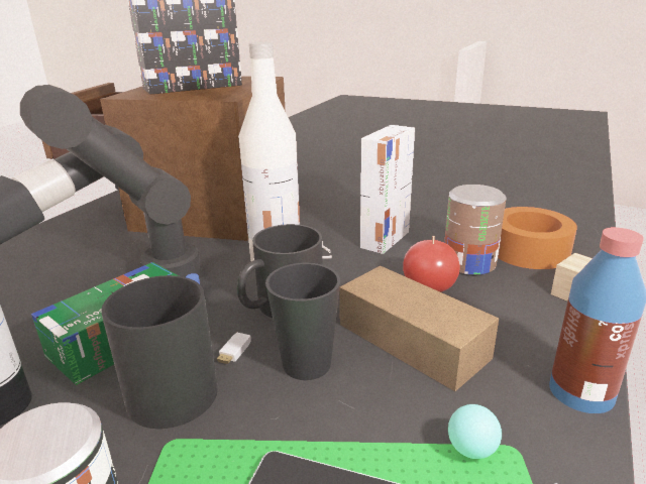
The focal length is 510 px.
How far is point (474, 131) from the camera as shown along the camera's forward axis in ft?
4.63

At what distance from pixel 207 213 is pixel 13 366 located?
0.39 m

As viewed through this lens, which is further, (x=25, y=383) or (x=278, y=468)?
(x=25, y=383)

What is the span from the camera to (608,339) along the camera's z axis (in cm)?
43.6

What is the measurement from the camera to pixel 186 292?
0.50 metres

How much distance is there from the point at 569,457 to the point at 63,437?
1.277 ft

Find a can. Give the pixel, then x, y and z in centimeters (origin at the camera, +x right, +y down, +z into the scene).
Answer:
(474, 227), at (19.9, -1.9, 66.7)

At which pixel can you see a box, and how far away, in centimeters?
(386, 187), 72.1 centimeters

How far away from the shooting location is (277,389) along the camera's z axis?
20.10 inches

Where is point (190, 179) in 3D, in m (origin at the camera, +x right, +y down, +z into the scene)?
(-0.206, -0.096, 0.793)

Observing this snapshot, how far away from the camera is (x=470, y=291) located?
2.188ft

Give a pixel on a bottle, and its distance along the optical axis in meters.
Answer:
(600,325), 0.434 meters

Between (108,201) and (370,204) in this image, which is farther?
(108,201)

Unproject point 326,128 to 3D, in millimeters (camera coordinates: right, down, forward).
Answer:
(10, -329, 1478)

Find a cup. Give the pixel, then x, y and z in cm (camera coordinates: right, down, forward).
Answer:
(304,318), at (-1.7, 7.1, 47.7)

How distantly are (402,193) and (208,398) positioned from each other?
1.414ft

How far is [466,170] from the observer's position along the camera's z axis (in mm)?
1109

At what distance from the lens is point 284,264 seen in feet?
1.92

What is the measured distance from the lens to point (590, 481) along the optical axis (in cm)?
40.8

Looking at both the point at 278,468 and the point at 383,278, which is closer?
the point at 278,468

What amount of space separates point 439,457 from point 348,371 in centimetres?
13.3
